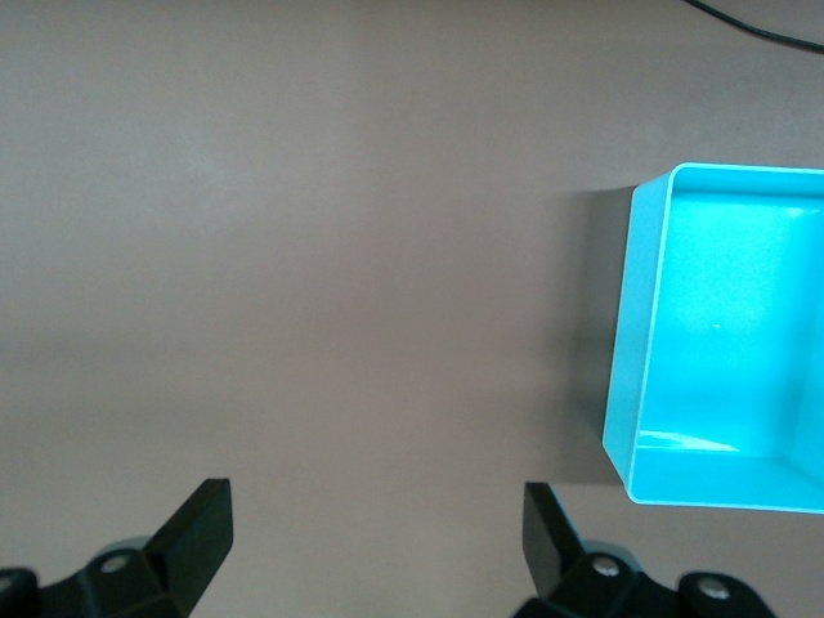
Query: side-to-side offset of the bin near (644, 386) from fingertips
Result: Right by 217 millimeters.
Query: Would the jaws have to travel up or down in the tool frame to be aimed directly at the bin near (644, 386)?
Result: Down.
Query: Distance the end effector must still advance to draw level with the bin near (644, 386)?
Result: 273 millimeters.
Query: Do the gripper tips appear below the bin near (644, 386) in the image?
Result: Yes.
